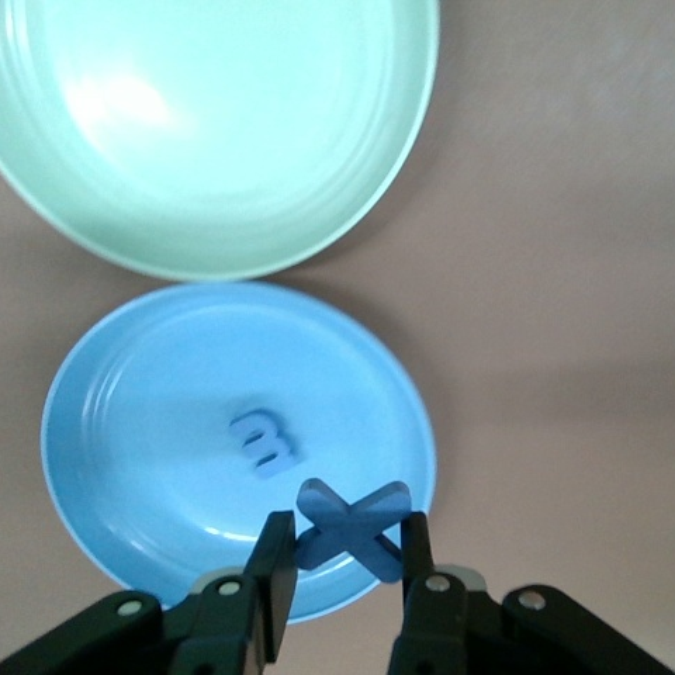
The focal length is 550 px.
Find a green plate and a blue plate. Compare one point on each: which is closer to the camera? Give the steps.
Green plate: at (200, 139), depth ≈ 25.3 cm
Blue plate: at (208, 397), depth ≈ 29.2 cm
Compare the depths: 25.3 < 29.2
Closer to the camera: green plate
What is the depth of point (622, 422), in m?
0.30
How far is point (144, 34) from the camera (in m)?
0.24
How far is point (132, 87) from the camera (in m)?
0.25
